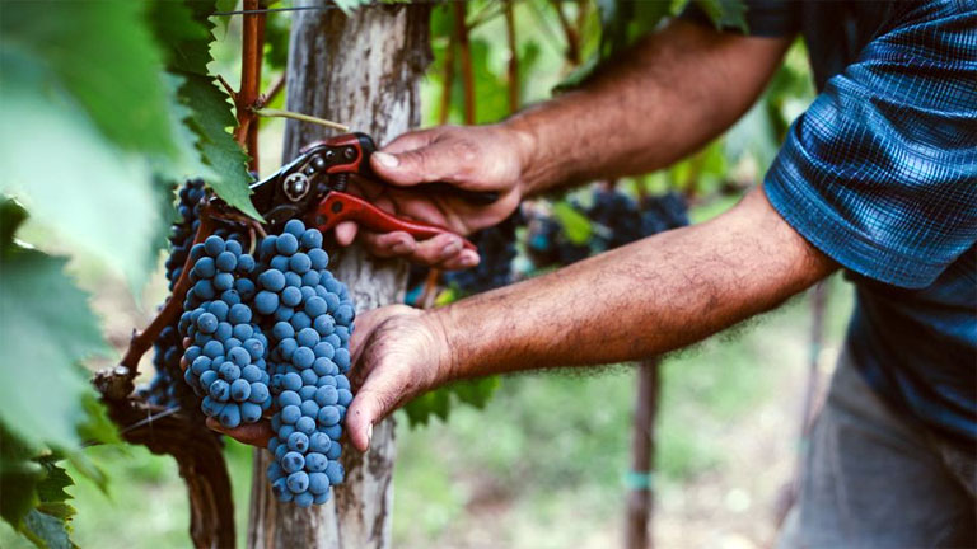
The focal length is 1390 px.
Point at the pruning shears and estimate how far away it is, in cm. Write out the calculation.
Pixel: (330, 195)
Endpoints: (256, 182), (495, 200)
Apparent size = √((495 - 256)² + (200 - 182)²) = 240 px
Actual size ≈ 17.7 cm
Depth = focal length × actual size / apparent size = 1390 × 17.7 / 240 = 102.5 cm
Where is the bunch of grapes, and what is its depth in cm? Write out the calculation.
Pixel: (274, 352)
Endpoints: (233, 240), (314, 502)
Apparent size = √((314 - 233)² + (502 - 240)²) = 274 px
Actual size ≈ 18.0 cm
Depth = focal length × actual size / apparent size = 1390 × 18.0 / 274 = 91.3 cm
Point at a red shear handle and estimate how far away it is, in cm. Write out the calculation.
Pixel: (369, 217)
Endpoints: (318, 207), (473, 244)
Apparent size = √((473 - 318)² + (244 - 207)²) = 159 px
Actual size ≈ 12.1 cm
Depth = focal length × actual size / apparent size = 1390 × 12.1 / 159 = 105.8 cm
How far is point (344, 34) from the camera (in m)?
1.09
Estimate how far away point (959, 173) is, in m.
1.02
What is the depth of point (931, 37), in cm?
101.6
